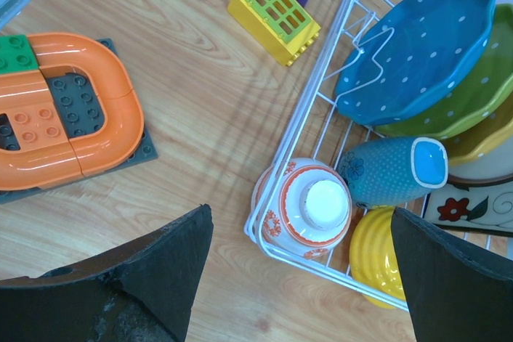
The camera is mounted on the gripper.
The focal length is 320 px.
<question>When the yellow plate at column 466, row 147 is dragged toward the photo's centre, which side of it trails, left or right?</question>
<answer>Right.</answer>
<question>Which vertical edge of the picture, left or right, is nearest to the blue-dotted plate at column 415, row 57?</question>
<answer>Right.</answer>
